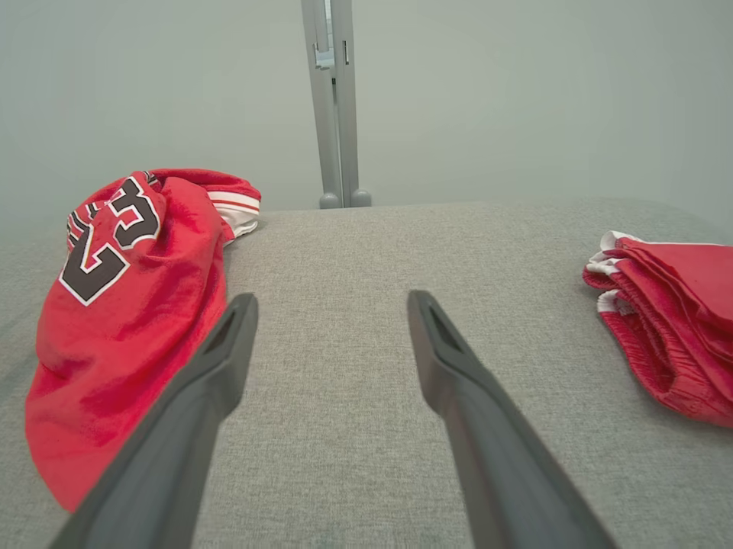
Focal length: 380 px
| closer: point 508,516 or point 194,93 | point 508,516 |
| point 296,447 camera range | 20.2 cm |
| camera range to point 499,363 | 24.9 cm |
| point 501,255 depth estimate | 34.1 cm |
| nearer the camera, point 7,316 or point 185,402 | point 185,402 |
